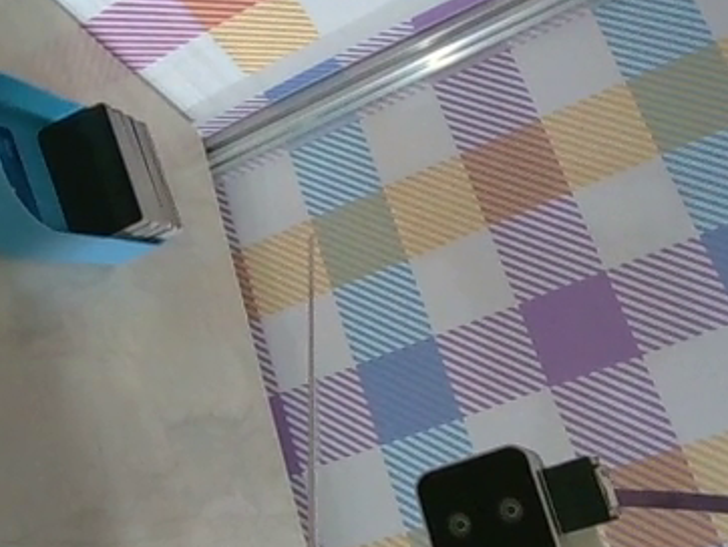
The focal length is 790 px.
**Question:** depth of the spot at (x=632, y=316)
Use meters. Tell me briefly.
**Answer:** The depth is 0.77 m.

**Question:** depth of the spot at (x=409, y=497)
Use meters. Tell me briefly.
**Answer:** The depth is 0.78 m.

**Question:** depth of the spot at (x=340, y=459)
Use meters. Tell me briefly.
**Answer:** The depth is 0.81 m.

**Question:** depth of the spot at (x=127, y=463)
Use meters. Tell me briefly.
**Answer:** The depth is 0.49 m.

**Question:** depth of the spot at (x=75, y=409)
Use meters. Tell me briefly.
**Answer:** The depth is 0.46 m.

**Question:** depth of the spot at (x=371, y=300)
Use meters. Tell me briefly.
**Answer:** The depth is 0.85 m.

